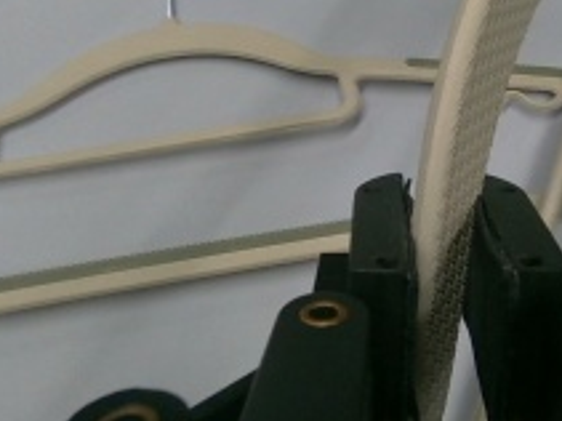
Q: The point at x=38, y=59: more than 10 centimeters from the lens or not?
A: Yep
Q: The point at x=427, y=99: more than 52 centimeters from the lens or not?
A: Nope
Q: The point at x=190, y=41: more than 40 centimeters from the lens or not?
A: Nope
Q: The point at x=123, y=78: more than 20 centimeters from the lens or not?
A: Yep
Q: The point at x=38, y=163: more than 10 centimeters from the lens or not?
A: Yep
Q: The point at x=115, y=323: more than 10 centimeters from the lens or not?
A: Yep
